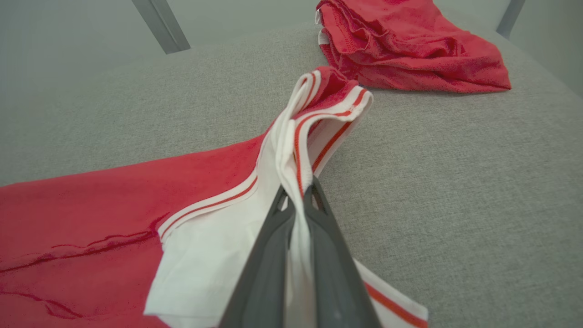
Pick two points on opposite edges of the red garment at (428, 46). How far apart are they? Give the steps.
True size ≈ 17.2 cm
Edge pixels: (320, 46), (495, 46)
Size in the image = 495 − 320 = 175 px
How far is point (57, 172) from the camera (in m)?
0.221
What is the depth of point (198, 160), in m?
0.197
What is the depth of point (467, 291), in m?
0.127
